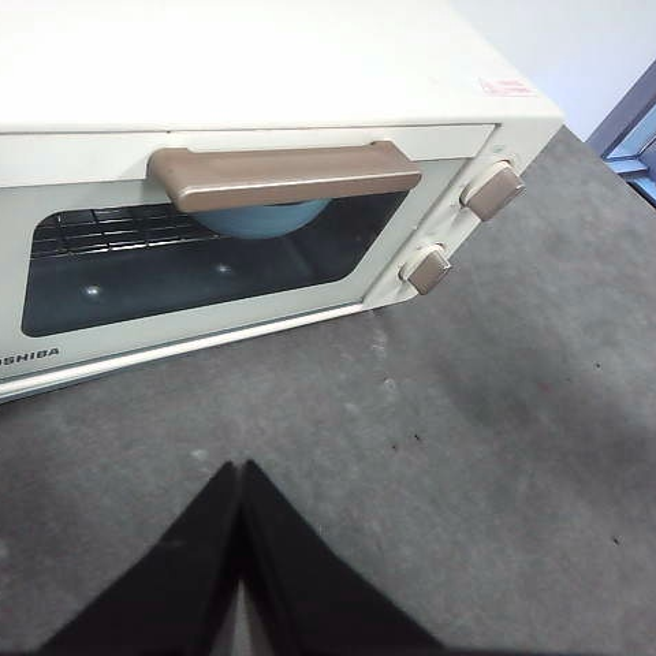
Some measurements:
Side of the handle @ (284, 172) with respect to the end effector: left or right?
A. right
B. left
A
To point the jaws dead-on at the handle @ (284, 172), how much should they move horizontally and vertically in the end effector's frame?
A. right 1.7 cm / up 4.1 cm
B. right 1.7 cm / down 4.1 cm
A
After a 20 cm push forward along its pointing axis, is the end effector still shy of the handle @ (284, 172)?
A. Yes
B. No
B
